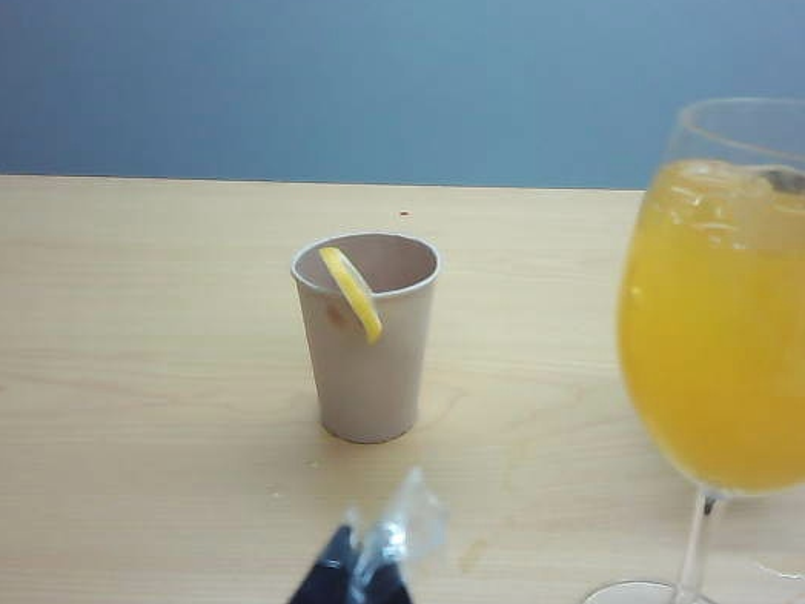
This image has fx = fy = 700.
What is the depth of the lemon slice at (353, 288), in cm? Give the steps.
Physical size ≈ 4.4 cm
Edges: (331, 248), (380, 336)
Apparent size = √((380 - 331)² + (336 - 248)²) = 101 px
Distance = focal length · physical size / apparent size = 700 · 4.4 / 101 = 30.5 cm
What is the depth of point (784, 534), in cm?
31.6
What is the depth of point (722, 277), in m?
0.162
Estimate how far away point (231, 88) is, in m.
0.698
